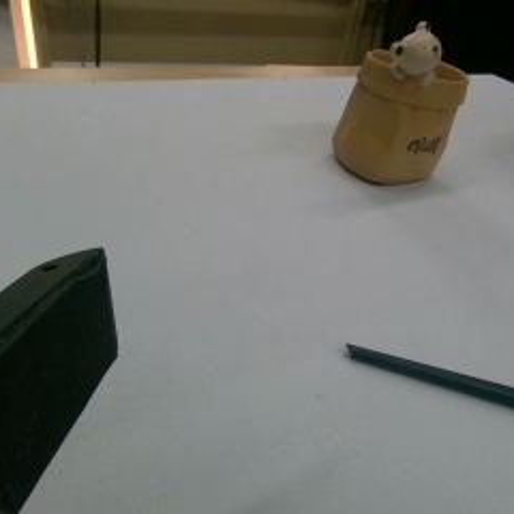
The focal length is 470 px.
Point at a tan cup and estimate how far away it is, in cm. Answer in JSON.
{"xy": [390, 133], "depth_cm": 31.2}
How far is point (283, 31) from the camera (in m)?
1.670
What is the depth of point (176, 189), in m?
0.282
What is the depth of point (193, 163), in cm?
31.2
